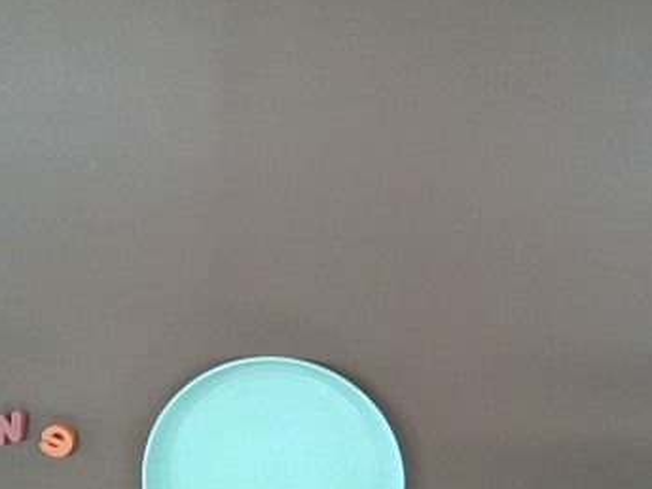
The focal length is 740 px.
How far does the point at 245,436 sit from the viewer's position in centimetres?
55.7

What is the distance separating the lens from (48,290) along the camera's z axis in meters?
0.56

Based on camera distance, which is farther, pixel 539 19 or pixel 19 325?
pixel 19 325

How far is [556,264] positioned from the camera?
1.771 feet

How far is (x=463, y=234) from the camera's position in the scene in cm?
54.2

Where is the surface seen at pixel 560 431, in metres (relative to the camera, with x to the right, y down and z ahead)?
(0.179, 0.143, 0.548)

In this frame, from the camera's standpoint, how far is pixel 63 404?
57.0 centimetres

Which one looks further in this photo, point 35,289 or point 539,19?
point 35,289

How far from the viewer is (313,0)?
0.54 m

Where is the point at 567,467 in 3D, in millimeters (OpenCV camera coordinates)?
(186, 171, 550)

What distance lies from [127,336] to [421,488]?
25.6 cm

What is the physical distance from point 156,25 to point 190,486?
347 millimetres

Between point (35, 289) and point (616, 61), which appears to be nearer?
point (616, 61)

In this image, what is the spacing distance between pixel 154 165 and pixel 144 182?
1.5cm

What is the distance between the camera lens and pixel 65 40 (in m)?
0.55

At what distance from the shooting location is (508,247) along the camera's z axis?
541mm

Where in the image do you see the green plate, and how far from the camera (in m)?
(273, 482), 0.559 m

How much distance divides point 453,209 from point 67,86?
29.9 centimetres
